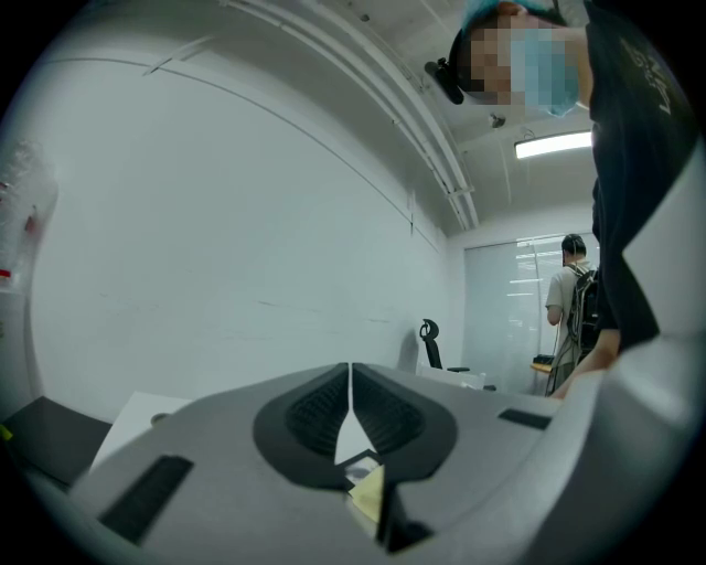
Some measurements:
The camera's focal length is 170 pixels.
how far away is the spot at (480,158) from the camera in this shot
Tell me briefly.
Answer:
About 2.02 m from the camera.
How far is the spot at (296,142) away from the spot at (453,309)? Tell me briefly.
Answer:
roughly 2.80 m
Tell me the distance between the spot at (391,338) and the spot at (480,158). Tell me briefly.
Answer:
About 3.25 m apart.
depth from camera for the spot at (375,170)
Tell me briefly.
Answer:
Looks like 1.37 m.
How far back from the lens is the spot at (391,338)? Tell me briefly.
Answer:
It's roughly 1.29 m from the lens.
